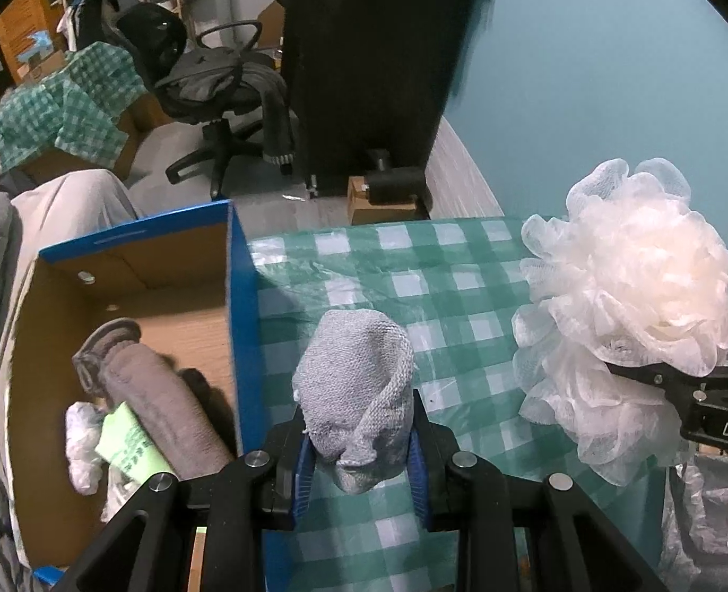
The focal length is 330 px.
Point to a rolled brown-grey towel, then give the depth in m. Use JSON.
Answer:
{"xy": [157, 389], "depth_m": 0.186}

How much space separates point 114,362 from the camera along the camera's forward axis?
0.200 meters

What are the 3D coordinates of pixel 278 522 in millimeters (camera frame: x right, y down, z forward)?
(-20, 54, 62)

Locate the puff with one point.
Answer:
[631, 294]

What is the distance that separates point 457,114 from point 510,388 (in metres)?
0.913

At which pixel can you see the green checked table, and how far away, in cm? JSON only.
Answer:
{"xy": [466, 284], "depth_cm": 34.7}

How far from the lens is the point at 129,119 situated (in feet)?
4.181

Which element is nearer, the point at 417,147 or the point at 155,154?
the point at 417,147

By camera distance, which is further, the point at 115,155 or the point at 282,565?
the point at 115,155

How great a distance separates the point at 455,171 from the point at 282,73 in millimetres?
714

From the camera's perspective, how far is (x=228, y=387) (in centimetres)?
27.2

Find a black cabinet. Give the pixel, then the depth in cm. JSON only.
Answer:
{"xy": [370, 60], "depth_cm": 75.8}

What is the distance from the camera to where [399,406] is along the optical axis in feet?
0.285

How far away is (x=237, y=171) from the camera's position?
1338 mm

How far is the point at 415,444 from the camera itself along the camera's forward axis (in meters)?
0.087

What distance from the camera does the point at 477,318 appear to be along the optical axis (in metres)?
0.330

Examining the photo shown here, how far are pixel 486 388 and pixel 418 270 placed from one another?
0.143 meters

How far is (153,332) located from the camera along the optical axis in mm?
286

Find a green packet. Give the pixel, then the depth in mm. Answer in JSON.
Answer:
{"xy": [132, 446], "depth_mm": 182}

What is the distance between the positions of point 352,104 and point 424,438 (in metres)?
1.036

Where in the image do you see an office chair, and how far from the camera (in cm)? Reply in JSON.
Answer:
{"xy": [221, 88], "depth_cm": 82.5}

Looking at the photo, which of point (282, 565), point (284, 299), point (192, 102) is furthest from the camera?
point (192, 102)

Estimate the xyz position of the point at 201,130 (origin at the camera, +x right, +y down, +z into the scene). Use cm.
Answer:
(-88.2, -92.2, 147.2)
